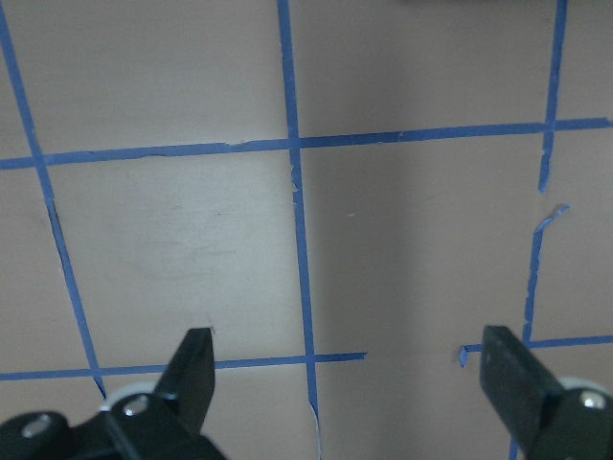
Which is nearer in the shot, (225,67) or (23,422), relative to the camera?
(23,422)

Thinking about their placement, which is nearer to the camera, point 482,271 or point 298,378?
point 482,271

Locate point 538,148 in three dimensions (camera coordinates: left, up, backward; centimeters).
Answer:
(-21.4, 7.7, -42.7)

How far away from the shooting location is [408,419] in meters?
0.523

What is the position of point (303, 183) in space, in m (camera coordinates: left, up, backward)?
(0.011, 0.043, -0.432)

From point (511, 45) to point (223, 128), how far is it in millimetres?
269

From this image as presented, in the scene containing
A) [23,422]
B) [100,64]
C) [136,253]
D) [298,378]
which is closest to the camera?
[23,422]

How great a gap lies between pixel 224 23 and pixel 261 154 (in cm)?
11.7

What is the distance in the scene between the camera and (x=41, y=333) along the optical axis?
1.565ft

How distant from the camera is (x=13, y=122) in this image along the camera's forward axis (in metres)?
0.408

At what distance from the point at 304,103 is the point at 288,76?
0.027 m

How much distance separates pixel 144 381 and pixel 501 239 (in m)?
0.415

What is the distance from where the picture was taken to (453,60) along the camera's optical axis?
40.0 centimetres

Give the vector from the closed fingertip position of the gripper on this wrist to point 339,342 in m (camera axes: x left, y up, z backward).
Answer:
(-0.016, -0.086, -0.330)

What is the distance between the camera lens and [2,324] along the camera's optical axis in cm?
47.3

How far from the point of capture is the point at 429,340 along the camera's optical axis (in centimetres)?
49.1

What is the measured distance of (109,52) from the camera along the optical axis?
0.391 metres

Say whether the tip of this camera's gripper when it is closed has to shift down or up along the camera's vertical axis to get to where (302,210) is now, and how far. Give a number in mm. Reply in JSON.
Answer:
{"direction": "up", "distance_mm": 56}

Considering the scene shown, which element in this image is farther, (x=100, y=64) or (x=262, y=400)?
(x=262, y=400)

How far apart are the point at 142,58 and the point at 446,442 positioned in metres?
0.529

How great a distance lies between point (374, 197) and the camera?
0.438 meters

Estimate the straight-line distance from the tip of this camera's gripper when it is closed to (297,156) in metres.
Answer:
0.286

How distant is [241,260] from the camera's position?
45.4 centimetres

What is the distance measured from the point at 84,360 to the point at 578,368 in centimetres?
55.1

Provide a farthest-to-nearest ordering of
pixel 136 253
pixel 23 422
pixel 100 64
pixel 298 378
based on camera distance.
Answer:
pixel 298 378 > pixel 136 253 > pixel 100 64 > pixel 23 422

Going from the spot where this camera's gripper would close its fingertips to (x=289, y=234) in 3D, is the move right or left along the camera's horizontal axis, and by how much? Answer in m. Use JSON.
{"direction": "left", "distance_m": 0.036}

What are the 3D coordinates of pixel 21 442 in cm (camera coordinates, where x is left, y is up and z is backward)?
(5.7, -4.2, -8.7)
